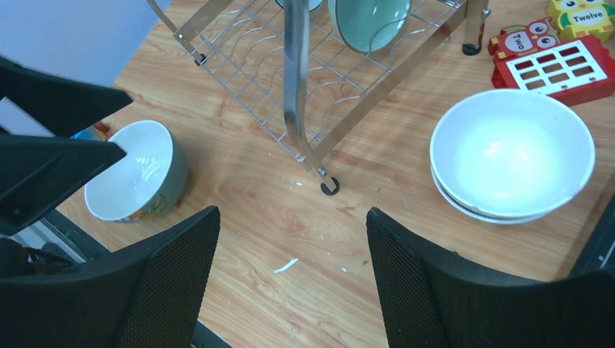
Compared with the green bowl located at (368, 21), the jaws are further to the left in the image.
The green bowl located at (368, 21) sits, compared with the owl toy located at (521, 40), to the left in the photo.
